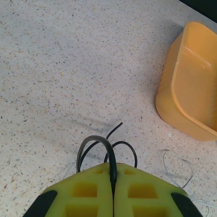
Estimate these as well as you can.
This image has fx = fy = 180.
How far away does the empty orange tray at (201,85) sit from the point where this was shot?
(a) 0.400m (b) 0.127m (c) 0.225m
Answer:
(a) 0.400m
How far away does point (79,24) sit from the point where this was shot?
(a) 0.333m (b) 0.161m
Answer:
(a) 0.333m
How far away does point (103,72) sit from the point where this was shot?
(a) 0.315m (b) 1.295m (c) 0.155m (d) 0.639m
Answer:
(a) 0.315m
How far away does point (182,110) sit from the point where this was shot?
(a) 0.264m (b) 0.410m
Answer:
(a) 0.264m
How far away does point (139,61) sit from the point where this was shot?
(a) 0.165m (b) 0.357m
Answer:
(b) 0.357m
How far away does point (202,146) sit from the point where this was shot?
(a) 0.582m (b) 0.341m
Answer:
(b) 0.341m
